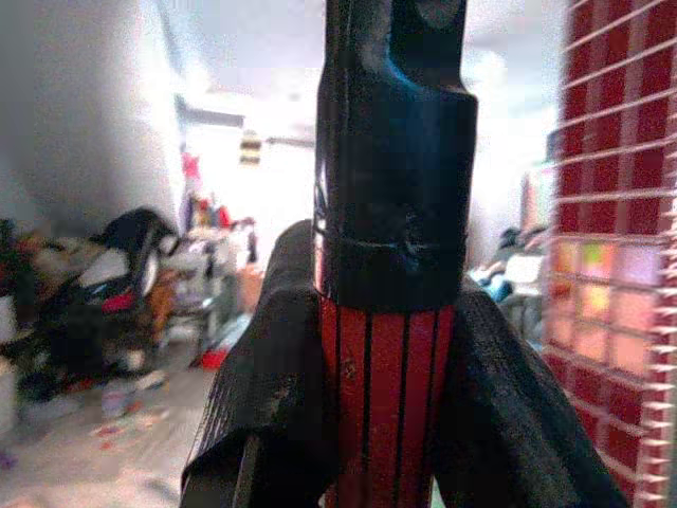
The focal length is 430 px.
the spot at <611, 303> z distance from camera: 509 mm
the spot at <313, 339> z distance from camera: 61 mm
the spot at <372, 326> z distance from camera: 58 mm
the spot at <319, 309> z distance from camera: 62 mm
